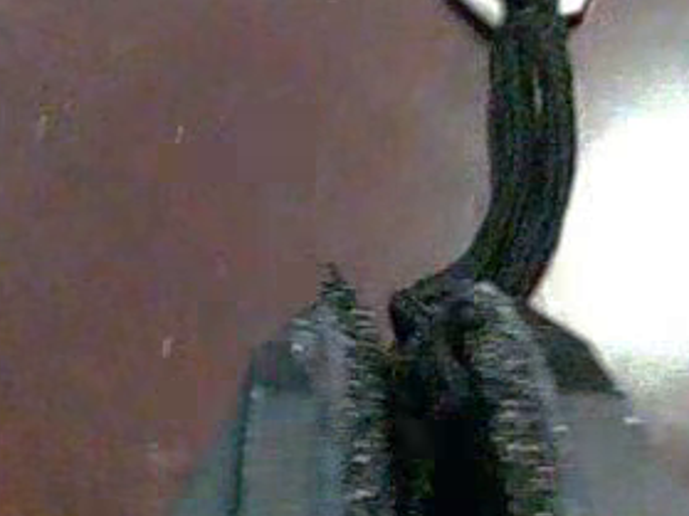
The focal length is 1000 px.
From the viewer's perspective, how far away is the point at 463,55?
0.461 feet

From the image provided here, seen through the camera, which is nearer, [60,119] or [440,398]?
[440,398]

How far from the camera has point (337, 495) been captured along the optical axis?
7.5cm

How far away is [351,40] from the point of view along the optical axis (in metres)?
0.145

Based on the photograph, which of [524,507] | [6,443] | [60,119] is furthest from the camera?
[60,119]

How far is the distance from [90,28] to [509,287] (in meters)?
0.080

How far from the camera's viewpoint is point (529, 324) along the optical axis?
0.089 metres

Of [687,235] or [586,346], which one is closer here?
[586,346]

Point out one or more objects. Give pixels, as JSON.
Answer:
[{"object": "black cord", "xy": [519, 159]}]

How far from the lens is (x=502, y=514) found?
72 mm

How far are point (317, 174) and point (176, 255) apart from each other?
21 mm

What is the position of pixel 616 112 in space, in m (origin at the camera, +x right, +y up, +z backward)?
(0.035, 0.019, -0.133)

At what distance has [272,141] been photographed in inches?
5.43

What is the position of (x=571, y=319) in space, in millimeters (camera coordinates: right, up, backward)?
(26, -7, -119)

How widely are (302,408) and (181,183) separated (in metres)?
0.063

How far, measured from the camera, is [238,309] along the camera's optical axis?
12.6 centimetres

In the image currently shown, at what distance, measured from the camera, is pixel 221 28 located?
15.0 centimetres

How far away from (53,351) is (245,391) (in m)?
0.051
